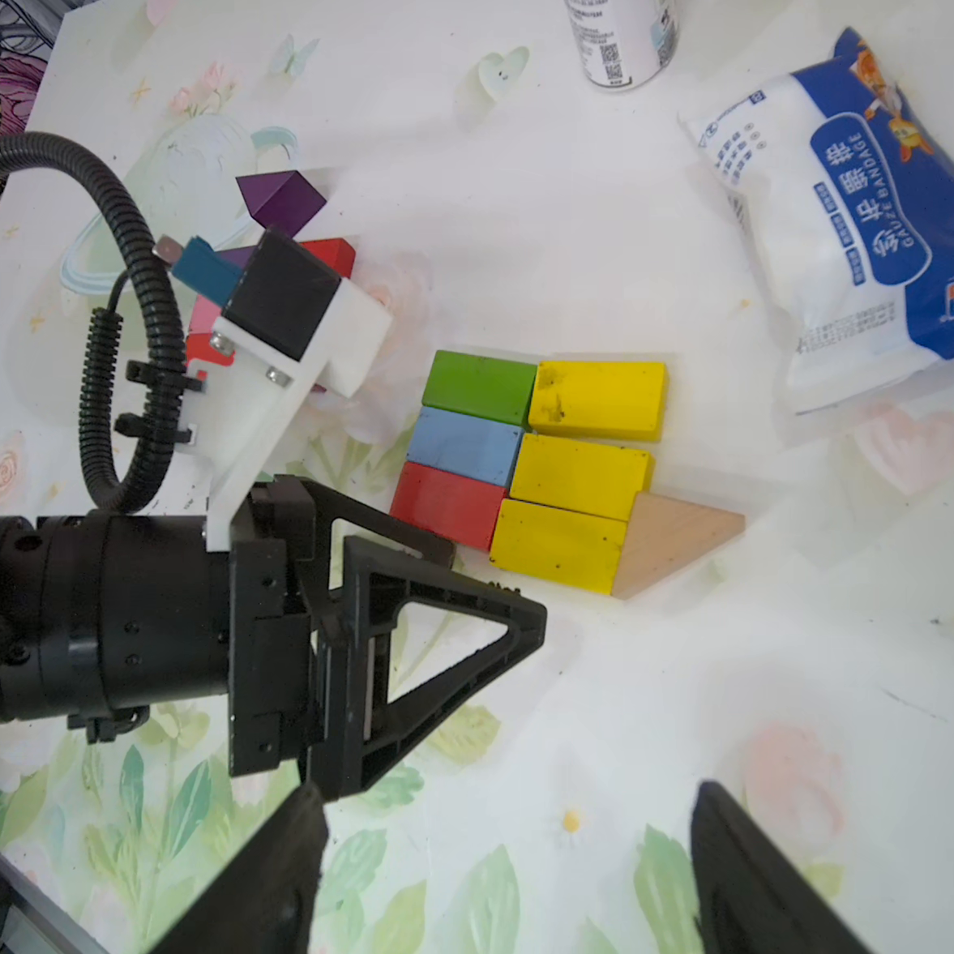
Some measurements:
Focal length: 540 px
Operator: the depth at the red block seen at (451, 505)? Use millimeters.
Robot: 270 millimeters
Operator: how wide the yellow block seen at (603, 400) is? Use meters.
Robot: 0.033 meters
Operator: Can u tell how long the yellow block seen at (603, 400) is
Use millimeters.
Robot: 62 millimeters
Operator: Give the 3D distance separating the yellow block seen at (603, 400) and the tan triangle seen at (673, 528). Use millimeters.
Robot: 64 millimeters
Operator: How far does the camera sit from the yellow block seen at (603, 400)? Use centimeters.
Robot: 24.9 centimeters
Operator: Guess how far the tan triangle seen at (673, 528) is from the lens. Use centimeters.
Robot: 22.4 centimeters
